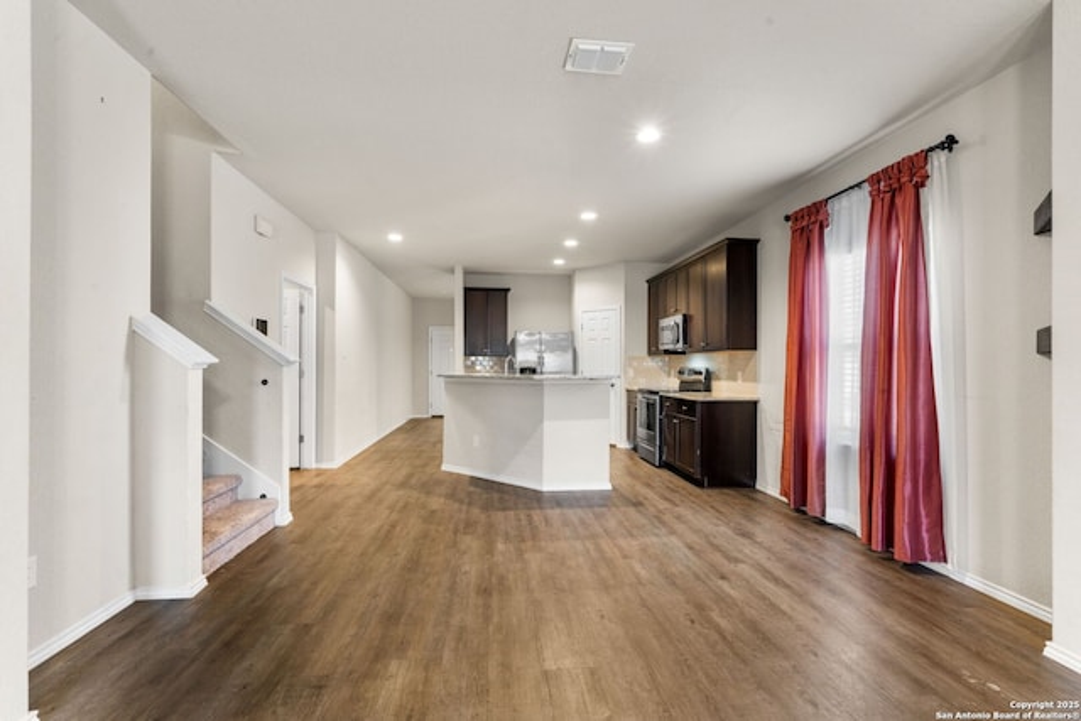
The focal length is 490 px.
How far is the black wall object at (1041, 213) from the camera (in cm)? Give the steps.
Opposite edges: (1049, 190), (1049, 234)
Real size ≈ 19.8 cm
Size in the image = 234 - 190 = 44 px
Depth = focal length * real size / size in the image = 490 * 19.8 / 44 = 220.5 cm
